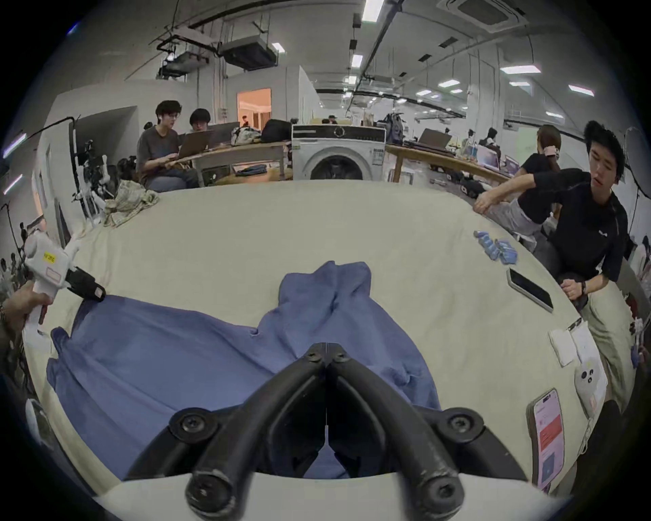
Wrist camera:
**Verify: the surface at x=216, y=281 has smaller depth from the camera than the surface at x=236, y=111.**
yes

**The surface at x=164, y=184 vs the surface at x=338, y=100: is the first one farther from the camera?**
no

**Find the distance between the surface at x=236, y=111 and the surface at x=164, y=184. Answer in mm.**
5262

